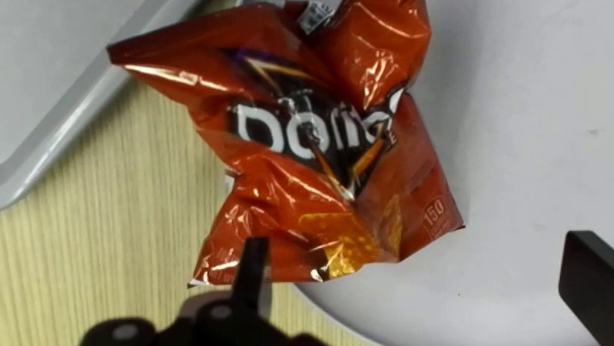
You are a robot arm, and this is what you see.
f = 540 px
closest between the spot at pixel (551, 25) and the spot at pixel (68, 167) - The spot at pixel (551, 25).
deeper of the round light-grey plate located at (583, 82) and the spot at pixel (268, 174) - The round light-grey plate located at (583, 82).
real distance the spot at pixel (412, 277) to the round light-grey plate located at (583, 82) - 0.13 m.
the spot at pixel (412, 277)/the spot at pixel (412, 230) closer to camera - The spot at pixel (412, 230).
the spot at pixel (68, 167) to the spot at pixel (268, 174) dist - 0.14 m.
